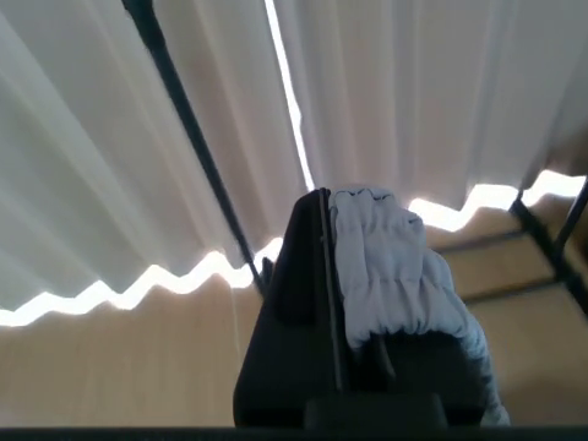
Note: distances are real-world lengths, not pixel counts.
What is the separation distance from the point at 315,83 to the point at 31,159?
60.4 cm

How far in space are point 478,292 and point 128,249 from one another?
0.935 meters

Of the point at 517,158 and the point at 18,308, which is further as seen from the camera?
the point at 18,308

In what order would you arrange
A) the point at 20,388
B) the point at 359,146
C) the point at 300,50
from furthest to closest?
the point at 20,388
the point at 359,146
the point at 300,50

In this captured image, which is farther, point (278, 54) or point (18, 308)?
point (18, 308)

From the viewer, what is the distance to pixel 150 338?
3.637 feet

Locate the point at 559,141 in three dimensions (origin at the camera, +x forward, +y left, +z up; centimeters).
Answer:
(99.4, -67.6, 20.2)

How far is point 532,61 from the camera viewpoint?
32.39 inches

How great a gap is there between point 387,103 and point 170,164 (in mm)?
492

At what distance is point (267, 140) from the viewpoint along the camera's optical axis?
0.877 meters

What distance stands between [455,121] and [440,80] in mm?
119

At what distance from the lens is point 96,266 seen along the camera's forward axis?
3.589 ft

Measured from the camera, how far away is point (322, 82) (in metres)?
0.789

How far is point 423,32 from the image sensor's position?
75.7 cm

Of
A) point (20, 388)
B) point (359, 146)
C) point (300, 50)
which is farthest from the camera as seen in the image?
point (20, 388)

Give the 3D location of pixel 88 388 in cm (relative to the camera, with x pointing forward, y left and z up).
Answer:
(105.6, 53.5, -44.0)

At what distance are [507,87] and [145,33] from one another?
2.475 feet

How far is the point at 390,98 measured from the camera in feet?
2.739

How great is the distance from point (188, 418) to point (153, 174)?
1.900 ft

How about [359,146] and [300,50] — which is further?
[359,146]

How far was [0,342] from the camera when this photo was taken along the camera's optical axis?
1.199 meters

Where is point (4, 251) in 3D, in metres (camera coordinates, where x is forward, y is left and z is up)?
(1.018, 0.724, -0.078)

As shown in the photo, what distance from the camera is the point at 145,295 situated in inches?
47.19
